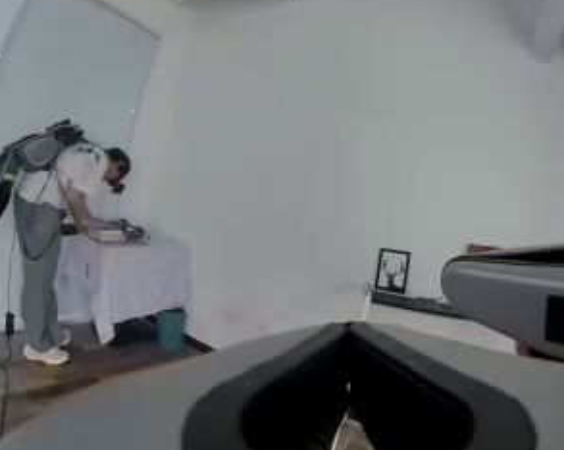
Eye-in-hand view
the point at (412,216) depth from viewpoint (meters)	1.28
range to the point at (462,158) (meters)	1.15
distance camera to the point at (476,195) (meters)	1.12
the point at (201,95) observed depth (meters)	2.16
